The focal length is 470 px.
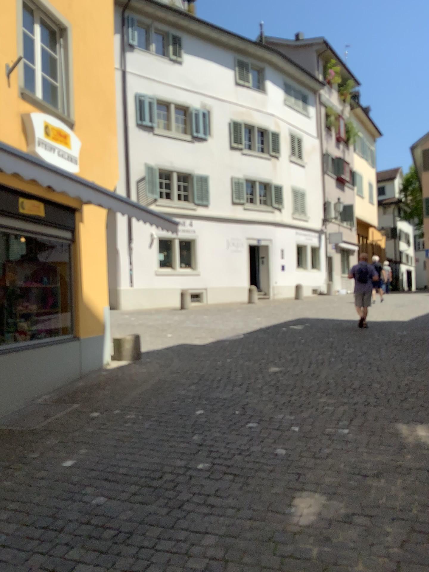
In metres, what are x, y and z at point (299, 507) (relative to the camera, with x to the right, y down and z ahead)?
(0.54, 1.42, 3.00)

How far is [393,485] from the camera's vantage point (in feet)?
10.6

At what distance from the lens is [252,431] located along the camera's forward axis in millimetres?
4387

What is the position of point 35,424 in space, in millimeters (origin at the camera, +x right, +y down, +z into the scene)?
(-1911, 1492, 4996)

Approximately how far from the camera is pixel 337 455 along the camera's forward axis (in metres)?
3.75

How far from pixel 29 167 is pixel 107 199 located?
43.8 inches

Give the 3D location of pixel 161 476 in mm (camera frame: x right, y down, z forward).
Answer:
(-413, 1451, 3557)

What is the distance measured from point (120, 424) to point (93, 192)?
7.67ft

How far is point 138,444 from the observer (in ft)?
13.9

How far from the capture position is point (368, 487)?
10.5 ft

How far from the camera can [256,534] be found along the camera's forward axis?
2725 millimetres

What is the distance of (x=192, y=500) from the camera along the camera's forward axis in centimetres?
315

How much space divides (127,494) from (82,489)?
0.36m

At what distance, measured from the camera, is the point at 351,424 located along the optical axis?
4.46 m

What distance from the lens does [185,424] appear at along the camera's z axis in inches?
184
